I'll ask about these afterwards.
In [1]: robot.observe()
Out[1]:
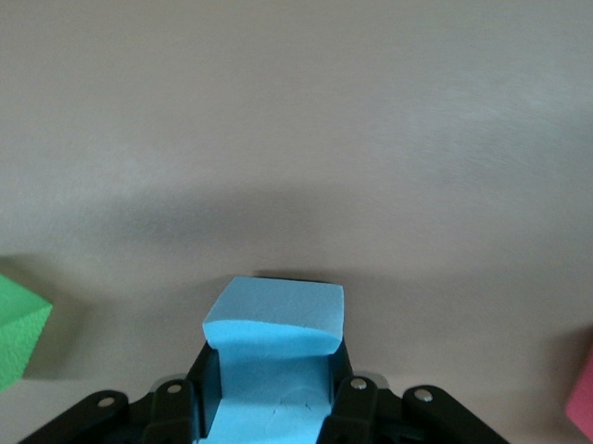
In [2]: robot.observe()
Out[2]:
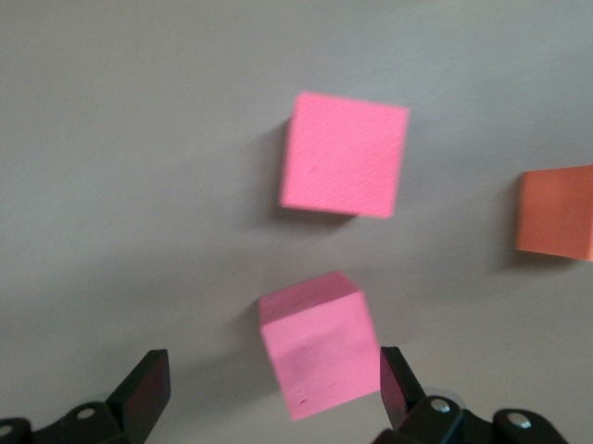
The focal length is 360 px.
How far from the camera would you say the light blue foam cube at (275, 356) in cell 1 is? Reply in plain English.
About 0.137 m.

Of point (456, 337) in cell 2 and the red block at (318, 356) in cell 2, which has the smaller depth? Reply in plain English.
The red block at (318, 356) in cell 2, it seems.

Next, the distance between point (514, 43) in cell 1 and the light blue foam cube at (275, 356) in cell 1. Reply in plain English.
About 0.192 m, straight-line.

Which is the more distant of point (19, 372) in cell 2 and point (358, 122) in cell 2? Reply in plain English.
I think point (19, 372) in cell 2.

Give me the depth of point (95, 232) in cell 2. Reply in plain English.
0.237 m from the camera.

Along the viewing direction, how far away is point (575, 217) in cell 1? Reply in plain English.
It's roughly 0.190 m from the lens.

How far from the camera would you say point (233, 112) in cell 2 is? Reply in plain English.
0.242 m, roughly.

